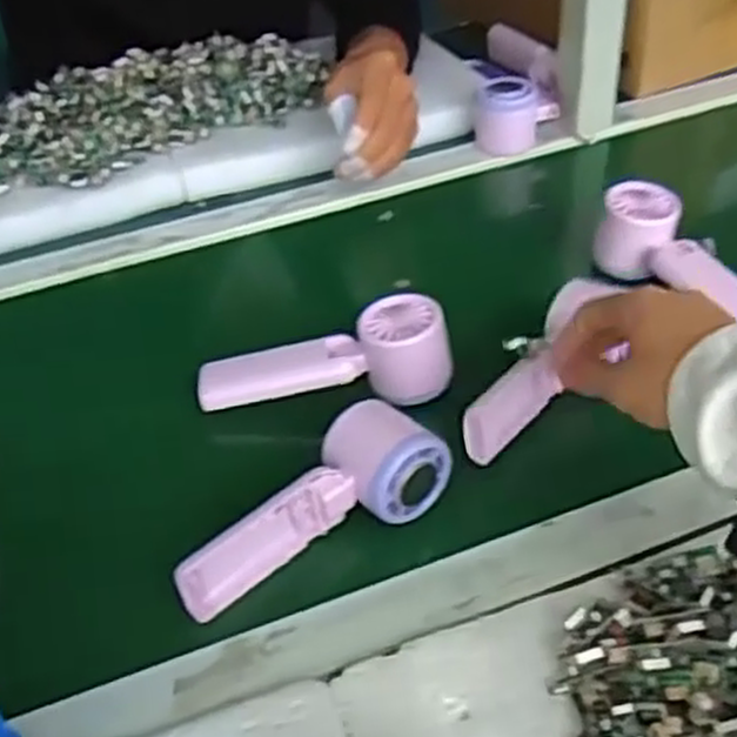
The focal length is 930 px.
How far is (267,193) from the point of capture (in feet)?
2.793

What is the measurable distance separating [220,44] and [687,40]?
0.446m

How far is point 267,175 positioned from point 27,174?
0.210m

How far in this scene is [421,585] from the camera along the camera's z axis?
1.589 ft

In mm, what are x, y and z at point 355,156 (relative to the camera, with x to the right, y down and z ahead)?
(-11, -173, 768)

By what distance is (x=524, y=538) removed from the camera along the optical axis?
510 mm

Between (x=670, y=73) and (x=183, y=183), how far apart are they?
1.566 ft

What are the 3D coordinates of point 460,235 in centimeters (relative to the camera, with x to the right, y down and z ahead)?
(8.5, -12.3, 87.3)

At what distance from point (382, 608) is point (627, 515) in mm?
157

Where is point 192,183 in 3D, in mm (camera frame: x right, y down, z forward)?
(-157, -164, 832)

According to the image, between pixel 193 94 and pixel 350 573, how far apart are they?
0.497 m

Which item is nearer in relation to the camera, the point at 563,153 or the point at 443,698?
the point at 443,698

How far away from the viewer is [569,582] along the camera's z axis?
0.496 meters

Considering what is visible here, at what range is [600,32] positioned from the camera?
825mm

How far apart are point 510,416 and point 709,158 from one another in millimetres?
573

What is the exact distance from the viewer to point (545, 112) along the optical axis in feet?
2.822

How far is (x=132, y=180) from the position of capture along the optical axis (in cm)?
82.5

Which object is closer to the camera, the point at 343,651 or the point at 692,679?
the point at 692,679

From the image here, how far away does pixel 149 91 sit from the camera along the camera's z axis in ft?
2.842

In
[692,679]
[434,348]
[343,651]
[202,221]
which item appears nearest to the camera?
[692,679]

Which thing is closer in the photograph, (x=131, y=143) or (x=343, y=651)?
(x=343, y=651)

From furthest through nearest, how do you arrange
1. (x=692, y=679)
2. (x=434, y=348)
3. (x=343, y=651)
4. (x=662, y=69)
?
1. (x=662, y=69)
2. (x=434, y=348)
3. (x=343, y=651)
4. (x=692, y=679)

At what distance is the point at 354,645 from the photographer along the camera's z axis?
46.8 cm
